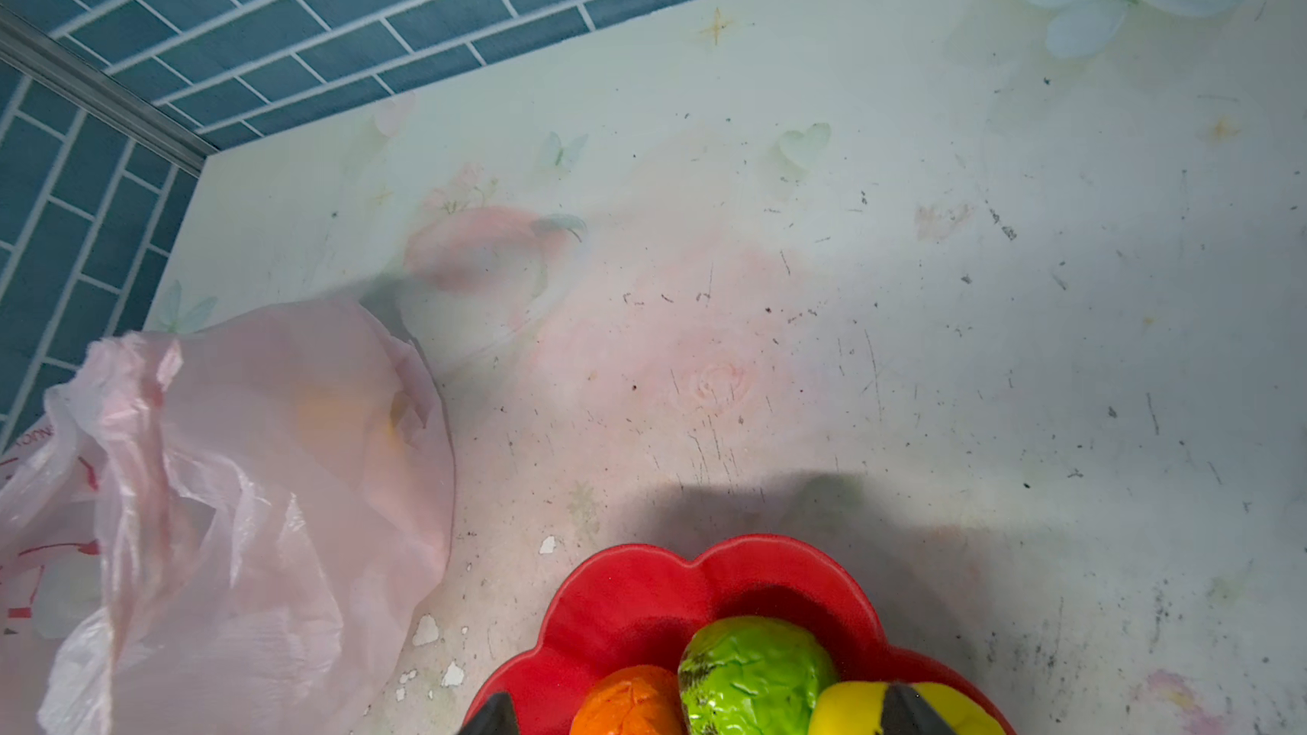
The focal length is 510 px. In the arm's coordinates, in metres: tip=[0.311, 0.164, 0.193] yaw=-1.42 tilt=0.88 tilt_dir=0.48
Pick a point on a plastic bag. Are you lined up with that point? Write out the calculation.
Plastic bag: at (235, 462)
Where the gripper would land if it went straight down: (799, 663)
Offset right in the image ≈ -0.232 m
Offset up in the image ≈ 0.080 m
Image right, in the arm's axes = (cos(yaw), sin(yaw)) = (cos(-1.42), sin(-1.42)) = (0.150, -0.989)
Image up, in the arm's axes = (-sin(yaw), cos(yaw)) = (0.989, 0.150)
Move = offset right · image right + offset up · image up = -0.232 · (0.150, -0.989) + 0.080 · (0.989, 0.150) = (0.044, 0.241) m
New position = tip + move = (0.311, 0.164) + (0.044, 0.241) = (0.355, 0.405) m
Distance to move = √(0.044² + 0.241²) = 0.245 m
Lined up (within 0.02 m)? 0.245 ≥ 0.02, so no
